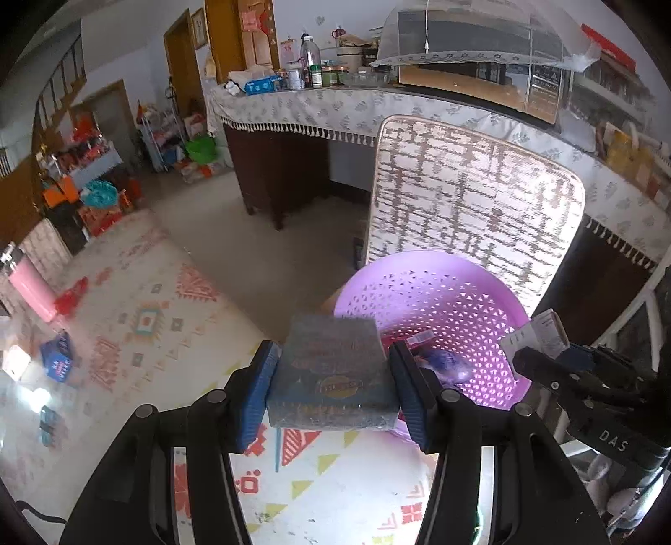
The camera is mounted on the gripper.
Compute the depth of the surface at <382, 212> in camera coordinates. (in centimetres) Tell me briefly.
The surface at <382, 212> has a depth from the camera of 53.4cm.
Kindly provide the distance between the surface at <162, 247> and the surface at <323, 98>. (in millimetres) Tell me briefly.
The surface at <162, 247> and the surface at <323, 98> are 779mm apart.
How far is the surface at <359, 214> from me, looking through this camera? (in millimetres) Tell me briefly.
The depth of the surface at <359, 214> is 1733mm.
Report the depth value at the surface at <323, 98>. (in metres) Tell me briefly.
The surface at <323, 98> is at a depth of 0.781m.
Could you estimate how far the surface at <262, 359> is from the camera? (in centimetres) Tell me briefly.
The surface at <262, 359> is at a depth of 9.5cm.
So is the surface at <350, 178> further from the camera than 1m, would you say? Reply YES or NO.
YES.
